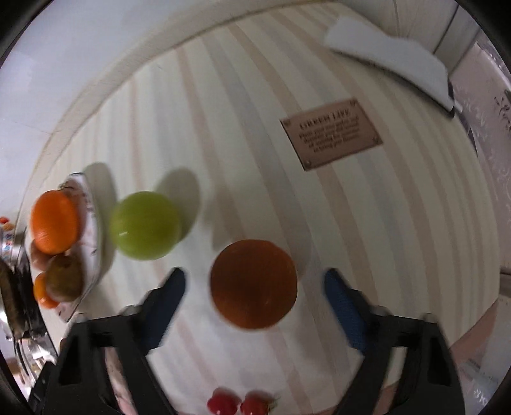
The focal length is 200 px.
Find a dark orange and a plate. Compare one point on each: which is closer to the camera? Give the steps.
Dark orange: pixel (254, 284), depth ≈ 9.6 cm
Plate: pixel (93, 204), depth ≈ 15.4 cm
Depths: 9.6 < 15.4
Closer to the camera: dark orange
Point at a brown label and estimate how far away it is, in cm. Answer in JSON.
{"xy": [332, 134], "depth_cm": 13.8}
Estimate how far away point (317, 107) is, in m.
0.14
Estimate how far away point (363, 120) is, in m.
0.13
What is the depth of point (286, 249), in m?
0.14
